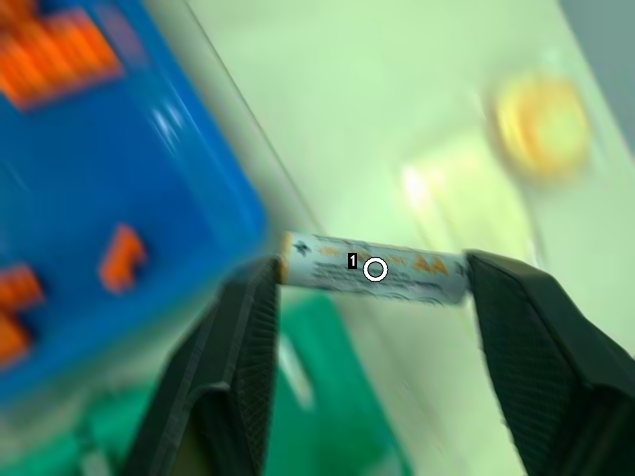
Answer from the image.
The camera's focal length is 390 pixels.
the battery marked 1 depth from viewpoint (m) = 0.10
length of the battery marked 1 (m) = 0.05
